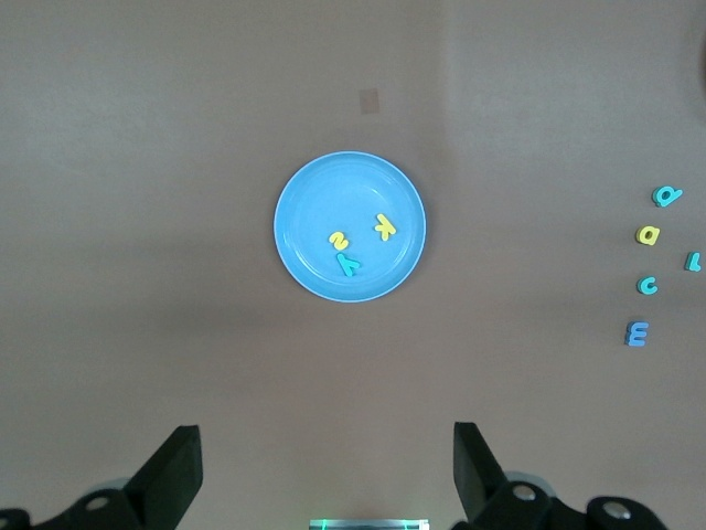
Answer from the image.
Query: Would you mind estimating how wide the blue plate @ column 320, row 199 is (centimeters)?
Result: 20.1 centimetres
